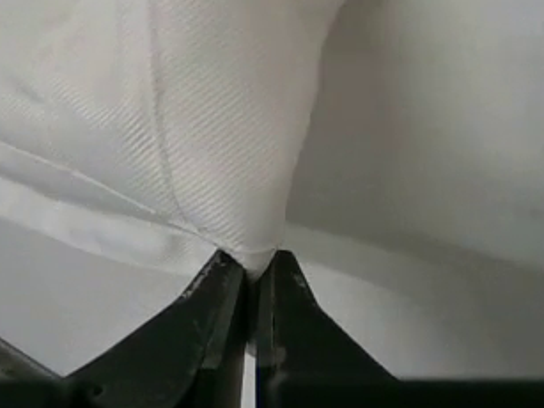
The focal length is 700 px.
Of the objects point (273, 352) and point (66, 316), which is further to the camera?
point (66, 316)

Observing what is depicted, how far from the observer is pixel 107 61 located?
163 millimetres

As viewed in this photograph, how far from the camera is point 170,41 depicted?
5.76 inches

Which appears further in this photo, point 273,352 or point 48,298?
point 48,298

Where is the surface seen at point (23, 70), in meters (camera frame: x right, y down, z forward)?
(-0.068, -0.037, 0.192)

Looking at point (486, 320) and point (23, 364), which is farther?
point (23, 364)

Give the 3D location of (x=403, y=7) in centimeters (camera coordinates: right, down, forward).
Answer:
(3.0, -4.4, 15.6)

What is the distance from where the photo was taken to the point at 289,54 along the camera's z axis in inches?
5.98

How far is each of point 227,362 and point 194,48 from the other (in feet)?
0.231

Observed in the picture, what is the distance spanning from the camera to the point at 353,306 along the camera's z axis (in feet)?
0.658

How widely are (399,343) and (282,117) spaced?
3.24 inches

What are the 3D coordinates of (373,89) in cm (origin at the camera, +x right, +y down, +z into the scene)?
(2.5, -2.8, 16.9)

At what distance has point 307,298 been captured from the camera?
0.113 meters

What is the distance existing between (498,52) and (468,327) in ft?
0.236

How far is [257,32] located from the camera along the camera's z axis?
14.8cm

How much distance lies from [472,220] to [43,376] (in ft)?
0.822

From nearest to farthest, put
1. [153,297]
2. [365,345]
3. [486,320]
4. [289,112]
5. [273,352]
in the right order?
[273,352] < [289,112] < [486,320] < [365,345] < [153,297]

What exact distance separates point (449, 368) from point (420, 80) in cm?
7.9

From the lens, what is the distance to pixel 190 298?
0.368ft

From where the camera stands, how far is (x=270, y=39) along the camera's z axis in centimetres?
15.0

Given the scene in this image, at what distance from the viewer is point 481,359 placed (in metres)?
0.180

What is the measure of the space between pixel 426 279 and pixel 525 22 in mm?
71

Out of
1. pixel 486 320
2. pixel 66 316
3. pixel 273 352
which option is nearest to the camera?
pixel 273 352
